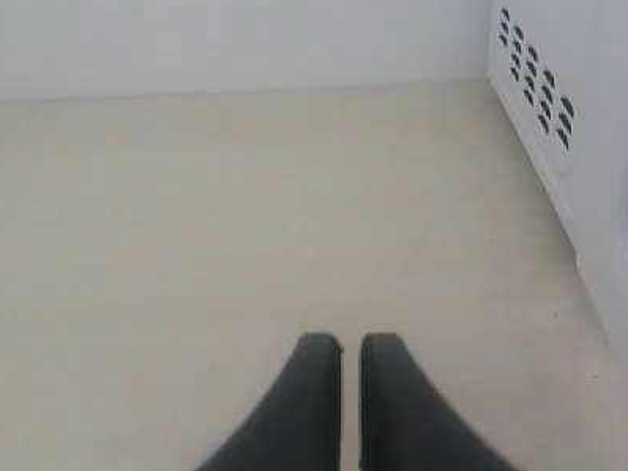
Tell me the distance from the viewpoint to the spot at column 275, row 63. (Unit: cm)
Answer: Depth: 65.8 cm.
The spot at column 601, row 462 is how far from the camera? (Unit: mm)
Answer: Close to 333 mm.
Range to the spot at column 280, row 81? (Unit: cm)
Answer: It's roughly 66.9 cm from the lens.
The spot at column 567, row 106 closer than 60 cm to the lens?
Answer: yes
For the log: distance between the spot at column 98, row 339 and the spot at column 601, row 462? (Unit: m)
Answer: About 0.261 m apart.
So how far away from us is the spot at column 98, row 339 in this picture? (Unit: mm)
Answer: 429 mm.
